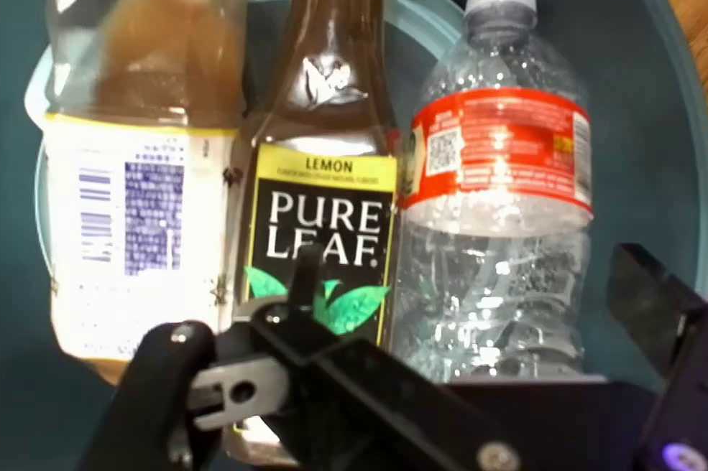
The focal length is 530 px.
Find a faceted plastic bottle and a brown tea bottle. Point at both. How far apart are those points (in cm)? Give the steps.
Faceted plastic bottle: at (494, 199), depth ≈ 16.7 cm
Brown tea bottle: at (313, 159), depth ≈ 18.5 cm
Gap across the image ≈ 6.1 cm
Depth gap = 18.5 − 16.7 = 1.8 cm
Straight-line distance = √(gap across the image² + depth gap²) = √(6.1² + 1.8²) = 6.4 cm
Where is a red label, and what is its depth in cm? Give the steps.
Position in the image: (498, 138)
Edges: (408, 146), (589, 151)
Apparent span = √((589 − 408)² + (151 − 146)²) = 181 px
Actual span ≈ 6.2 cm
Distance from the camera = focal length × actual span / apparent span = 530 × 6.2 / 181 = 18.2 cm
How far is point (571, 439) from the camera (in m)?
0.083
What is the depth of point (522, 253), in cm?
16.6
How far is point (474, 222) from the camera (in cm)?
16.8
